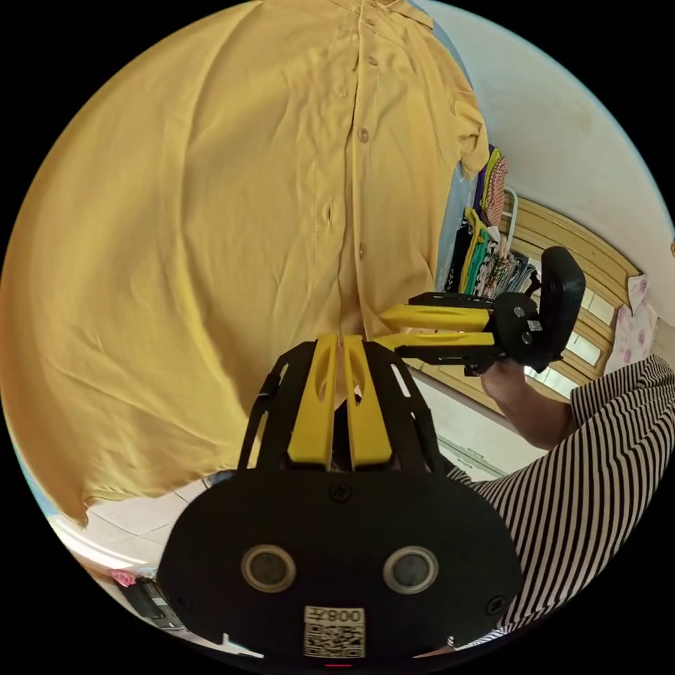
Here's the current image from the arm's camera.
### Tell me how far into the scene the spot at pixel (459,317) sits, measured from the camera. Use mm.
160 mm

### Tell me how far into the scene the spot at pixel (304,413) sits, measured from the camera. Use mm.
76 mm

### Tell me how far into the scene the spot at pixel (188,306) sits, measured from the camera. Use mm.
76 mm

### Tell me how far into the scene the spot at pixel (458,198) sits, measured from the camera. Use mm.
329 mm

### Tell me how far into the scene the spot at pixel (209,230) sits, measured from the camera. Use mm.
69 mm

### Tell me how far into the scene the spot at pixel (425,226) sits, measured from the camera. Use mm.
211 mm

